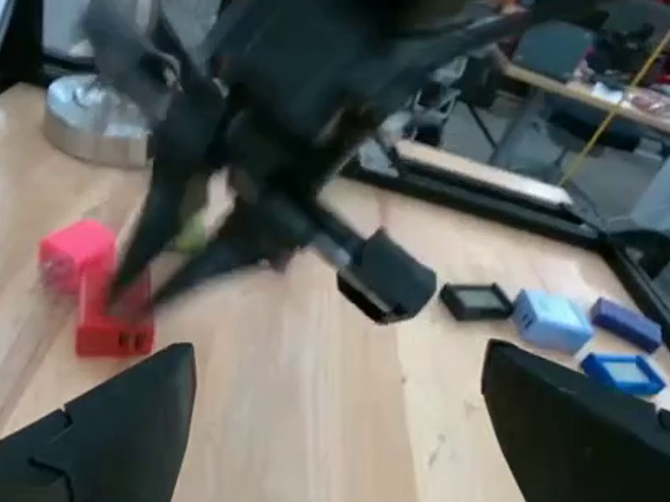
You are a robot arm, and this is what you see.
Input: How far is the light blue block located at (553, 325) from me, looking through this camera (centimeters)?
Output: 43.9
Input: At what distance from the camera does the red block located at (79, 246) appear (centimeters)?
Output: 33.4
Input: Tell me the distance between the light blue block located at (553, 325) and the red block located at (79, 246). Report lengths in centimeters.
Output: 37.6
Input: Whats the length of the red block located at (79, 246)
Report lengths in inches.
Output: 2.1
